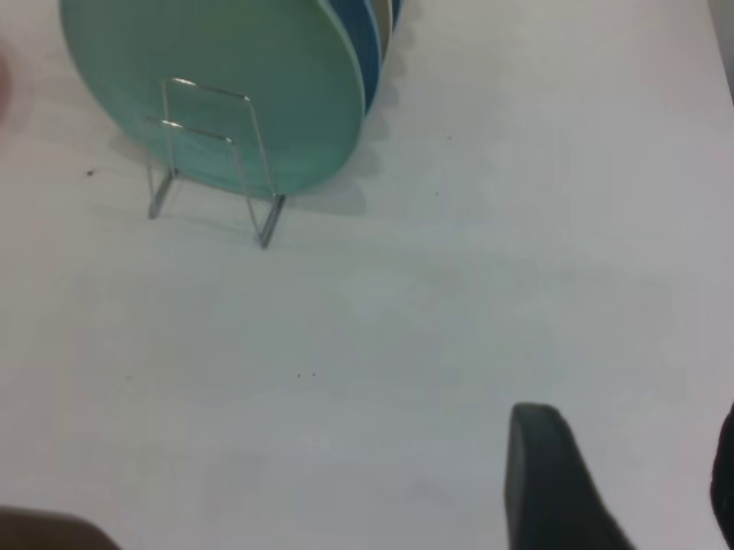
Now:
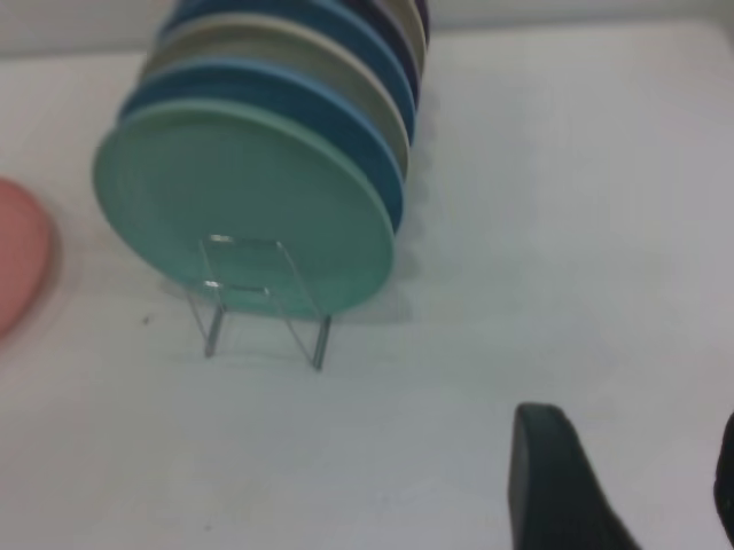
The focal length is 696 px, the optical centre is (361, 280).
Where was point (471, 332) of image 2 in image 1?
[422, 234]
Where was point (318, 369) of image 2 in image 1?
[264, 247]
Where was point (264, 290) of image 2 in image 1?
[221, 158]
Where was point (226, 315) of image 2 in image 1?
[176, 181]
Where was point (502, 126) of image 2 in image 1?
[482, 48]
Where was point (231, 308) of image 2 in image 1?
[182, 174]
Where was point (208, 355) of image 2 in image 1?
[151, 217]
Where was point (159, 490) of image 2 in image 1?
[84, 336]
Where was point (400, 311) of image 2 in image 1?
[355, 204]
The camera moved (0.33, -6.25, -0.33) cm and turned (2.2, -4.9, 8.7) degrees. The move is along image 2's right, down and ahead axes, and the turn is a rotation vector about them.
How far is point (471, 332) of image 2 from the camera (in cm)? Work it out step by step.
Same point in image 1: (422, 234)
Lens distortion: small
With the camera's turn undone = (422, 234) rotated by (-2.2, 4.9, -8.7) degrees = (476, 247)
Disparity in y = 247 − 332 = -85 px
Pixels from centre = 247 − 280 = -33 px
Depth = (focal length × move down − pixels from centre × move ahead) ÷ disparity = (696 × (-6.25) − (-33) × (-0.33)) ÷ (-85) = (-4350 − 10.89) ÷ (-85) = -4360.89 ÷ (-85) = 51.3 cm
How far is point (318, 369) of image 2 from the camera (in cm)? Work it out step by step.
Same point in image 1: (264, 247)
Lens distortion: small
With the camera's turn undone = (264, 247) rotated by (-2.2, 4.9, -8.7) degrees = (322, 284)
Disparity in y = 284 − 369 = -85 px
Pixels from centre = 284 − 280 = 4 px
Depth = (focal length × move down − pixels from centre × move ahead) ÷ disparity = (696 × (-6.25) − 4 × (-0.33)) ÷ (-85) = (-4350 − (-1.32)) ÷ (-85) = -4348.68 ÷ (-85) = 51.2 cm
